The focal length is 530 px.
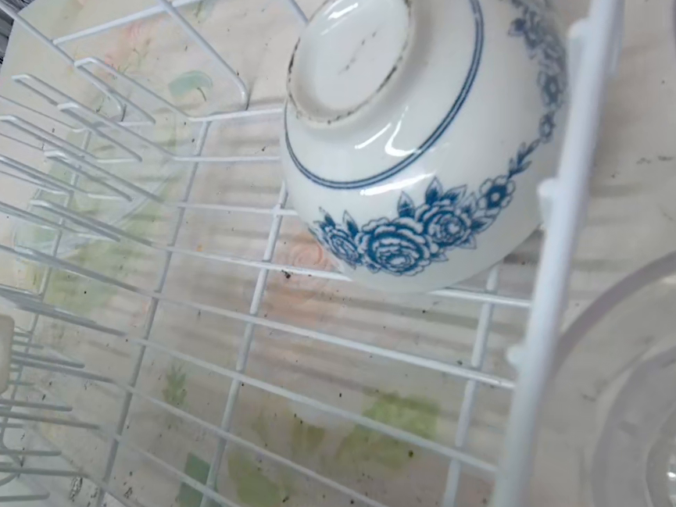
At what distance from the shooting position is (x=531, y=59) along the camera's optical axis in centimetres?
15.0

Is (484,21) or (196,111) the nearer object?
(484,21)

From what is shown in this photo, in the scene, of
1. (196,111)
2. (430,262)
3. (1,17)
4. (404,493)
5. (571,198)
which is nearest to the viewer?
(571,198)

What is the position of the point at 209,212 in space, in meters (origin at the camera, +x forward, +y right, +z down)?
(0.327, -0.080, -0.022)

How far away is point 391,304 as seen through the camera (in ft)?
0.754

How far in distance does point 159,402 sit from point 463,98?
0.775 ft

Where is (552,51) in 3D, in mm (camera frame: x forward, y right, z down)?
(155, 61, -52)

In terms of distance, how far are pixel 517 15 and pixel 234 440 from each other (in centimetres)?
20.8

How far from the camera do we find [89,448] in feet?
1.096

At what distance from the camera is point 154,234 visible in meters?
0.356

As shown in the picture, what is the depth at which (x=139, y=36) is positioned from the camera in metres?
0.449

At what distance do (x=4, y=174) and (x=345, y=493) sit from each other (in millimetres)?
516

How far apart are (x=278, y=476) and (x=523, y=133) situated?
0.574ft

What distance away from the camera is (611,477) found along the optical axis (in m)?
0.164

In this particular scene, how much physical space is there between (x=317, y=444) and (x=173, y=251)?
0.160 meters

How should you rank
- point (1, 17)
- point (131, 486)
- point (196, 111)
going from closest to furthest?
1. point (131, 486)
2. point (196, 111)
3. point (1, 17)

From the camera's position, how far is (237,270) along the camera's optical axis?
29.6 centimetres

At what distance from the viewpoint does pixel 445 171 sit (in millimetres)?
156

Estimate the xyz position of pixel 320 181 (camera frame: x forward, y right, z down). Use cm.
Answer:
(17.1, -0.6, -2.1)

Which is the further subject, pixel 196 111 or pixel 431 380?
pixel 196 111

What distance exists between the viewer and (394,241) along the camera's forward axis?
170 mm

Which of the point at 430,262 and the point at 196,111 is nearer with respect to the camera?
the point at 430,262

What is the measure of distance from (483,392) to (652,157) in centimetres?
9.7
